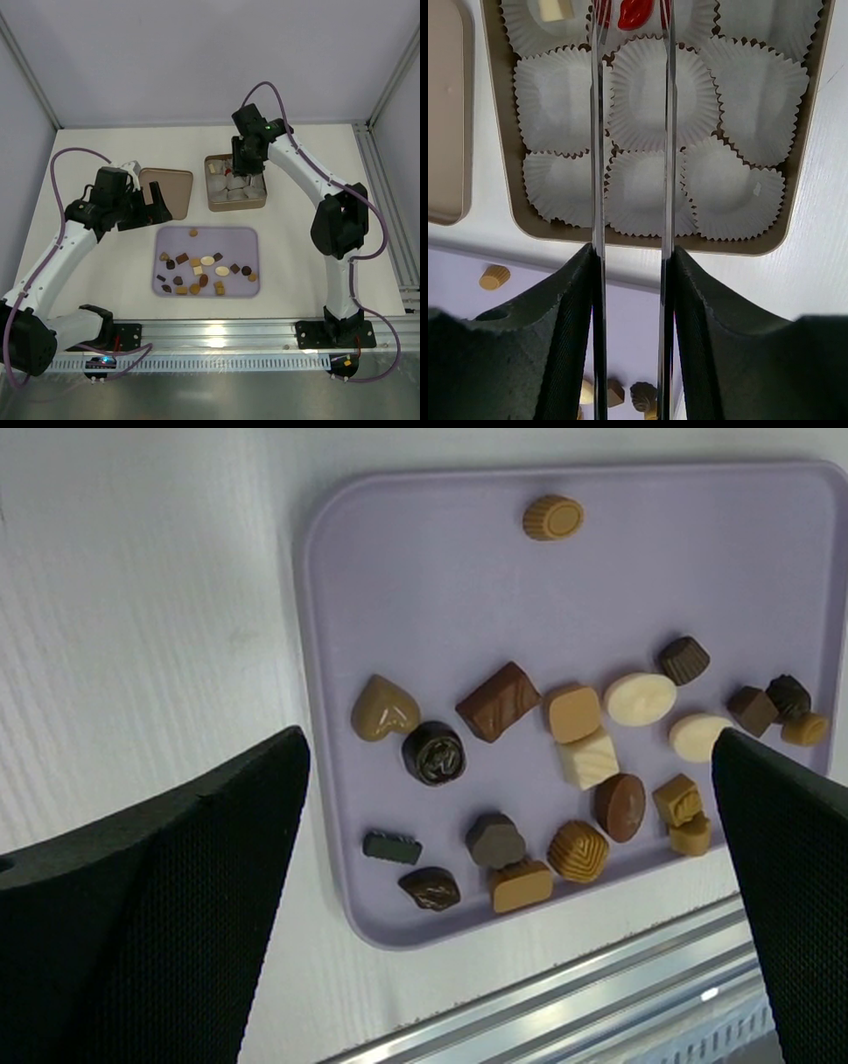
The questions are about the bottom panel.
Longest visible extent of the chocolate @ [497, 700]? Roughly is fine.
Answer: 4 centimetres.
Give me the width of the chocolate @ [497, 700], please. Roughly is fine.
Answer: 2 centimetres.
